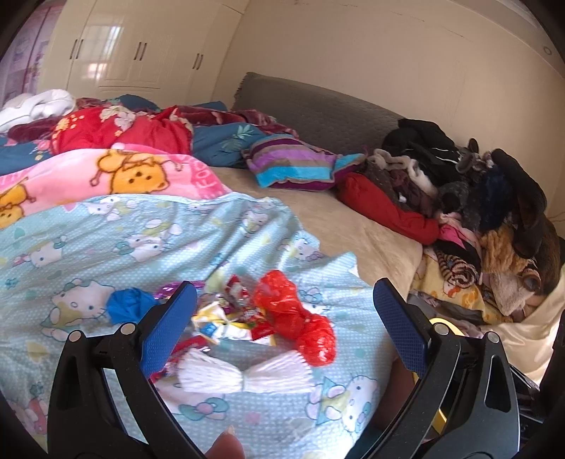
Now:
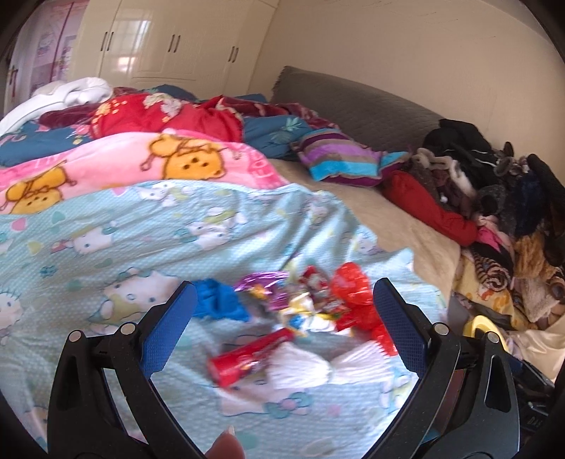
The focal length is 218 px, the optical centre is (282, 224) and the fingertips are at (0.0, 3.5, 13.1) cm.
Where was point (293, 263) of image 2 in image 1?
[220, 272]
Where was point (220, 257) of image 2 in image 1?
[151, 268]
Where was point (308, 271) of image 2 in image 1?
[232, 280]
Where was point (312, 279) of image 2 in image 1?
[234, 287]
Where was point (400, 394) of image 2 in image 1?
[332, 405]
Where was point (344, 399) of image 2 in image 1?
[264, 408]
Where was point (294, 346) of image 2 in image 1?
[203, 353]
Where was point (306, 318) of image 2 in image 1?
[219, 326]
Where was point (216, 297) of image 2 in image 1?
[138, 304]
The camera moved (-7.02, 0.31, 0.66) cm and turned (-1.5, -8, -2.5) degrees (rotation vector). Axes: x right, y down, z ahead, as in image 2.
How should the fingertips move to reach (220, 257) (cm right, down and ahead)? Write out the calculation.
Same point in image 1: (151, 268)
Lens distortion: too large to triangulate
Depth by eye ~ 29.4 cm
Right of the camera ~ -8.6 cm
Down from the camera ~ 4.6 cm
From the fingertips = (right, down, depth) - fingertips = (-8.6, 4.6, 29.4) - (0.0, 3.5, 13.1) = (-8.6, 1.1, 16.3) cm
If I closed now, would that point be between the fingertips? no
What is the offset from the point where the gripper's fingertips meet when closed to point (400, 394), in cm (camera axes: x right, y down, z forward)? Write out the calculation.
Same point in image 1: (332, 405)
Lens distortion: too large to triangulate
Depth by eye ~ 17.9 cm
Right of the camera ~ 14.8 cm
Down from the camera ~ 21.3 cm
From the fingertips = (right, down, depth) - fingertips = (14.8, 21.3, 17.9) - (0.0, 3.5, 13.1) = (14.8, 17.8, 4.8) cm
If I closed now, would that point be between the fingertips? no
